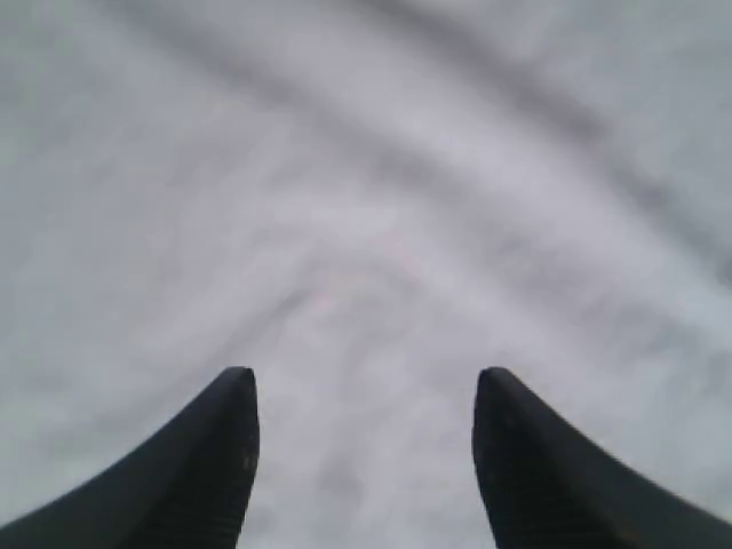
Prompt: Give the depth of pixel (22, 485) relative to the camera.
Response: 20.9 cm.

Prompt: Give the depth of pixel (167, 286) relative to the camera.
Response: 19.3 cm.

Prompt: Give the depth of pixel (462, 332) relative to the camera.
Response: 19.5 cm.

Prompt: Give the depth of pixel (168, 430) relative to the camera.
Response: 8.9 cm.

